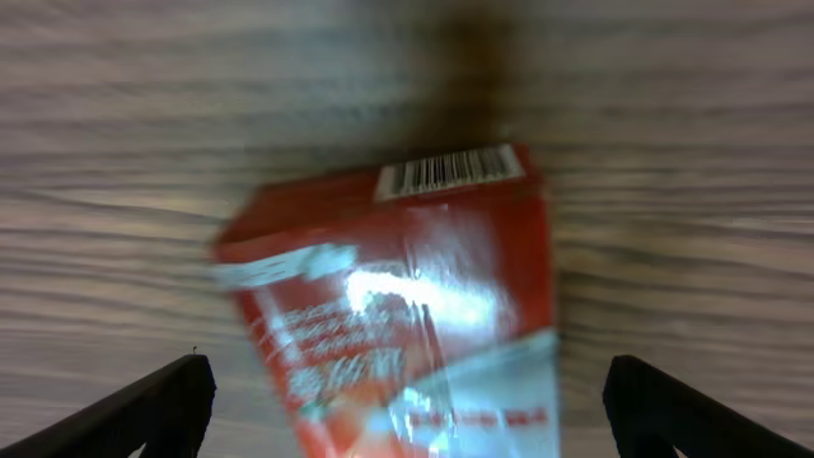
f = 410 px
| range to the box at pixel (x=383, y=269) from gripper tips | 2.8 centimetres |
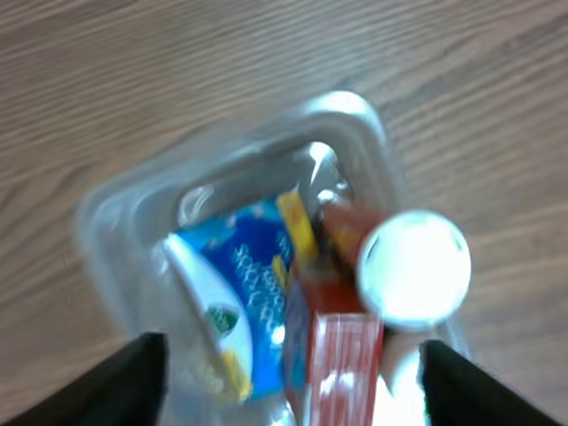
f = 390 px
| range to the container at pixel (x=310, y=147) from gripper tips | 17.1 centimetres |
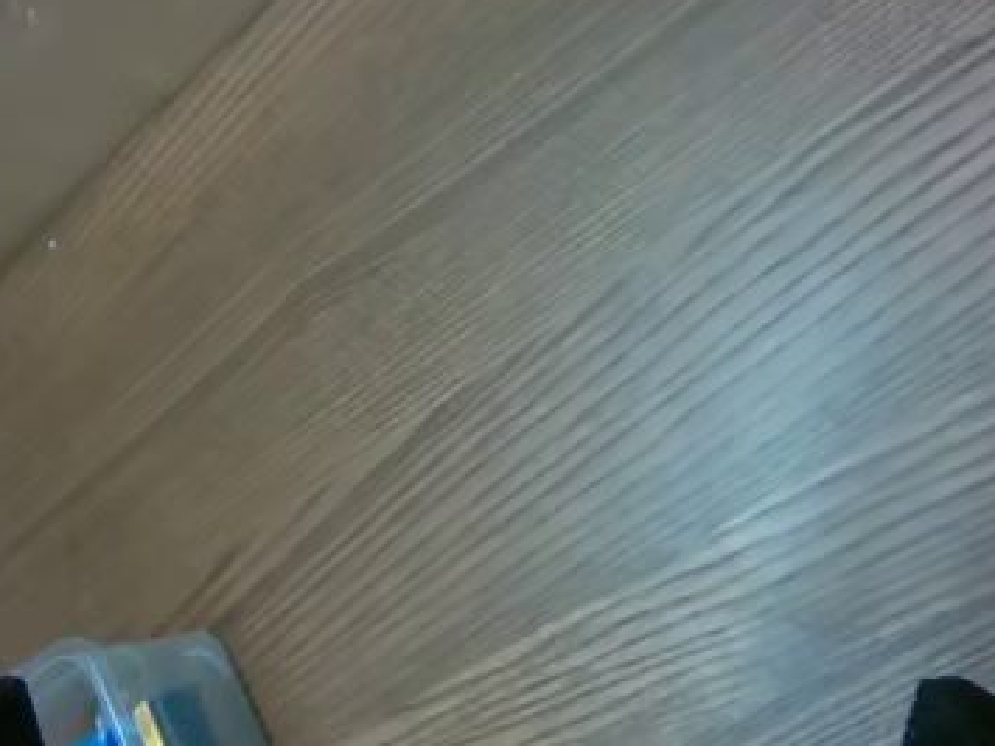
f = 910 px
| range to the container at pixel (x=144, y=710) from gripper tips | 40.3 centimetres |
